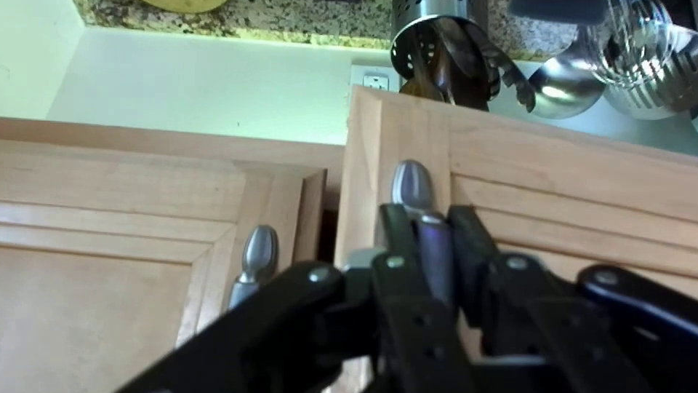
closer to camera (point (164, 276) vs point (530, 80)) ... point (164, 276)
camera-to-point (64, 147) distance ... 26.6 cm
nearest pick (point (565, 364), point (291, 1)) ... point (565, 364)
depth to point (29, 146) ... 26.4 cm
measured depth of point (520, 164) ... 21.2 cm
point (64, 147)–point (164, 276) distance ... 9.0 cm
